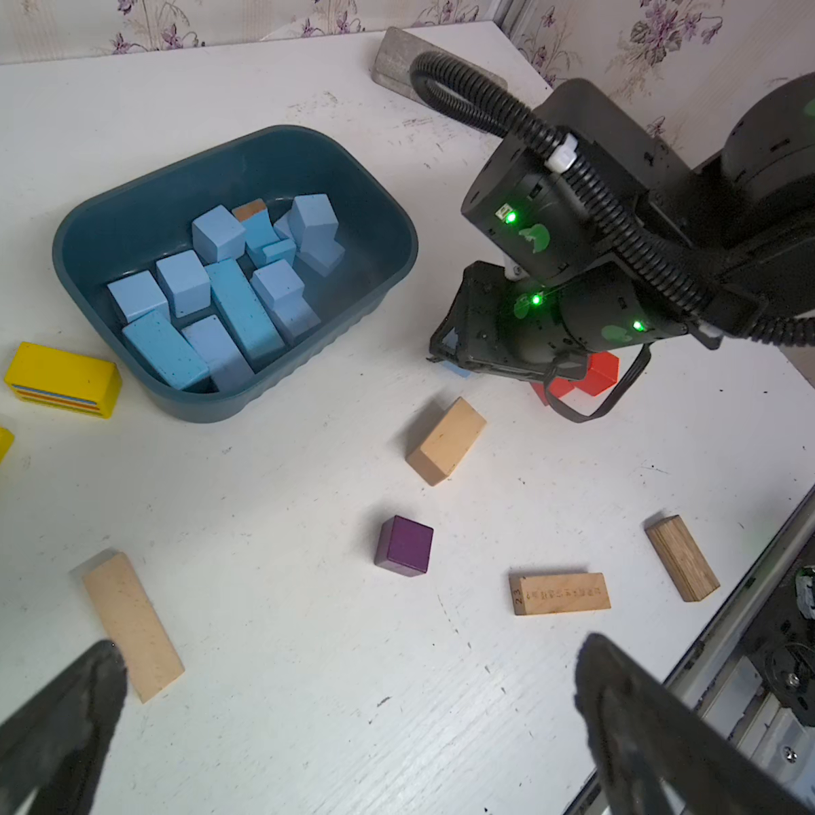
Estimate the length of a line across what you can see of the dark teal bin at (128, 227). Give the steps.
Real size ≈ 17.3 cm
Edges: (171, 165), (313, 354)
Size in the image = √((313 − 171)² + (354 − 165)²) = 236 px
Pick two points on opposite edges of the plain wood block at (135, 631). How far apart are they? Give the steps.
Real size ≈ 7.4 cm
Edges: (101, 564), (164, 688)
Size in the image = √((164 − 101)² + (688 − 564)²) = 139 px
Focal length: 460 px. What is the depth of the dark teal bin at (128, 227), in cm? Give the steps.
Depth = focal length × real size / size in the image = 460 × 17.3 / 236 = 33.7 cm
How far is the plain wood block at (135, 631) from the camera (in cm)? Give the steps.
Depth = focal length × real size / size in the image = 460 × 7.4 / 139 = 24.5 cm
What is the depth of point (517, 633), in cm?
33.2
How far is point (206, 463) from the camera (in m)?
0.32
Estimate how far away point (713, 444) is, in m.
0.46
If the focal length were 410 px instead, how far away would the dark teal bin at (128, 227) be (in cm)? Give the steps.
Depth = focal length × real size / size in the image = 410 × 17.3 / 236 = 30.1 cm
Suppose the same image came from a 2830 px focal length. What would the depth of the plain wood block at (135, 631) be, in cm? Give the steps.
Depth = focal length × real size / size in the image = 2830 × 7.4 / 139 = 150.7 cm
